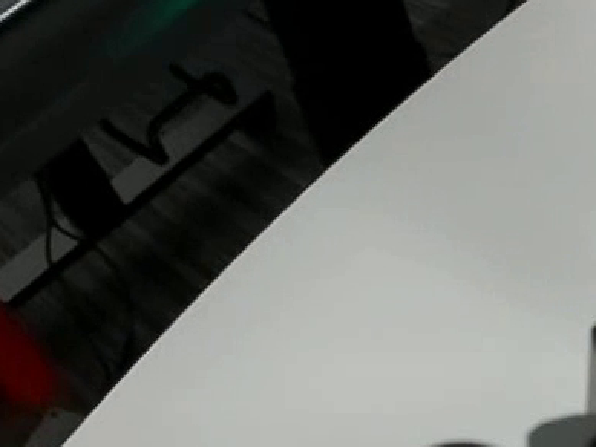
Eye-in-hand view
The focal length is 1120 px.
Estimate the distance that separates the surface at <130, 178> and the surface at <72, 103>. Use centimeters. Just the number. 125.4
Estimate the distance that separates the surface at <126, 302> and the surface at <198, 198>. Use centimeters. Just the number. 18.7
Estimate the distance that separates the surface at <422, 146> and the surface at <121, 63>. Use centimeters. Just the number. 12.4
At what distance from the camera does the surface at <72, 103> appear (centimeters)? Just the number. 37.2
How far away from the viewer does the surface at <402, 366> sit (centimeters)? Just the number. 37.2
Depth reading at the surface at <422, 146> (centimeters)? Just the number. 44.0
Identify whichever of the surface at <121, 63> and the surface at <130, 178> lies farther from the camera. surface at <130, 178>
